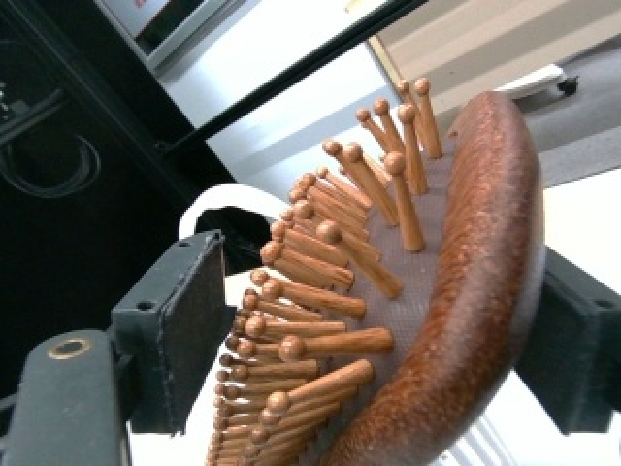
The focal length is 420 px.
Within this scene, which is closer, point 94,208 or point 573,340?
point 573,340

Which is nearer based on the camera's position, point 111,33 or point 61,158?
point 111,33

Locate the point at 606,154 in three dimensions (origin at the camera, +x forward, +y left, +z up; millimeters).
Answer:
(1182, -846, 225)

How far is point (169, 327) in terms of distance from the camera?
0.230 feet

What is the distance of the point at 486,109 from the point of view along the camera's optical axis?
0.065 metres

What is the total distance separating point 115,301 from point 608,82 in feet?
5.938

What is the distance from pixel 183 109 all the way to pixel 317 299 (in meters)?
1.643

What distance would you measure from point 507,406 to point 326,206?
0.174 meters

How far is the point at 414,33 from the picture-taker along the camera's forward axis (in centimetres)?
115.8

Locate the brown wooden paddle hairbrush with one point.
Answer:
[449,292]

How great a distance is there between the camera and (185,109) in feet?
5.136

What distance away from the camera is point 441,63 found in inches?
46.90

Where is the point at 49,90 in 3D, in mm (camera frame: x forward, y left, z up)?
(1281, 790, 433)

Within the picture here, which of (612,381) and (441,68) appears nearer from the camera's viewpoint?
(612,381)

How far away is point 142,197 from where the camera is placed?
145.1cm

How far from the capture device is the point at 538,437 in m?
0.175

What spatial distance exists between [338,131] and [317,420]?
1399 millimetres

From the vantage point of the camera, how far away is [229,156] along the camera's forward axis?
164.5 cm
